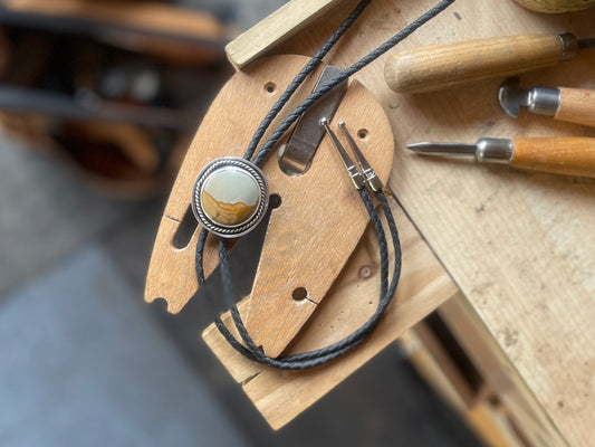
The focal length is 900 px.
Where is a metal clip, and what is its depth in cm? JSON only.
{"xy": [310, 127], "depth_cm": 47.6}
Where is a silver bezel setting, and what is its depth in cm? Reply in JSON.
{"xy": [240, 226], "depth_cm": 46.0}
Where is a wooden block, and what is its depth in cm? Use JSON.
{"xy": [339, 325], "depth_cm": 47.8}
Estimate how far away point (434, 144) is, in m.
0.475
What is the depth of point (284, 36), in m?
0.472
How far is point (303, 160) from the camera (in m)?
0.474
